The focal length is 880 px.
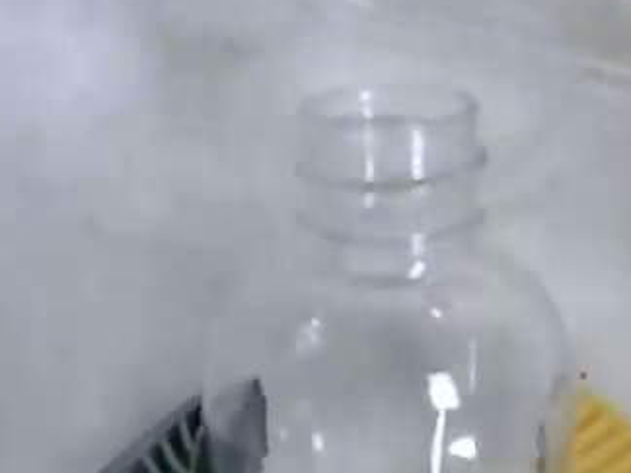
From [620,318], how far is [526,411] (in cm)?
2.1

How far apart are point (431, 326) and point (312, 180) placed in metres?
0.029

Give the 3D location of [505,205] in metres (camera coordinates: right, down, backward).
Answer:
(0.028, -0.005, -0.126)

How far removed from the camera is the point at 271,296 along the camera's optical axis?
0.440ft

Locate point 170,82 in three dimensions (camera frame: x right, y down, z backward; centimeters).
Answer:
(-2.0, -2.1, -12.4)

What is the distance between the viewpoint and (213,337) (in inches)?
5.21

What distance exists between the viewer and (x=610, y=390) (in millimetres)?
131

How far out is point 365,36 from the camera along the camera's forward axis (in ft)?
0.397

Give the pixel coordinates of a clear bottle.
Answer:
(398, 448)

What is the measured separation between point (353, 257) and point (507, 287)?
0.94 inches

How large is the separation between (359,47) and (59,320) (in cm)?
5.9

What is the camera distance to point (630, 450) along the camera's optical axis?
0.118 metres

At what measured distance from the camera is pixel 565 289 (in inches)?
5.03

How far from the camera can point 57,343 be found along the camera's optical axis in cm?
13.3

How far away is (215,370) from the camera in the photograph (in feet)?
0.440
